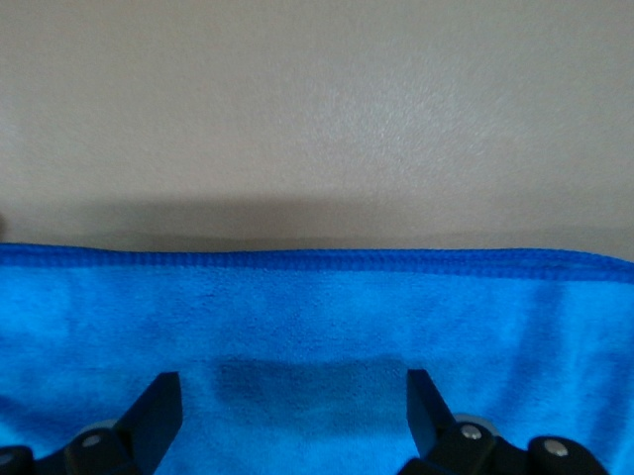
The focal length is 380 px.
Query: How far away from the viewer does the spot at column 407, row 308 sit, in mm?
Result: 155 millimeters.
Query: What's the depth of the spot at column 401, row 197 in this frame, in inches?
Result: 6.1 inches.
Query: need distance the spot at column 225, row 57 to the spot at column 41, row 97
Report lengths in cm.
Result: 7.4 centimeters.
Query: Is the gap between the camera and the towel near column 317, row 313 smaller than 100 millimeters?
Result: No.
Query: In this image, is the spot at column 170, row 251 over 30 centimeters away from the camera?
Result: No.
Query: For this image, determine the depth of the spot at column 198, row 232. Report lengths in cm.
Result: 15.8 centimeters.
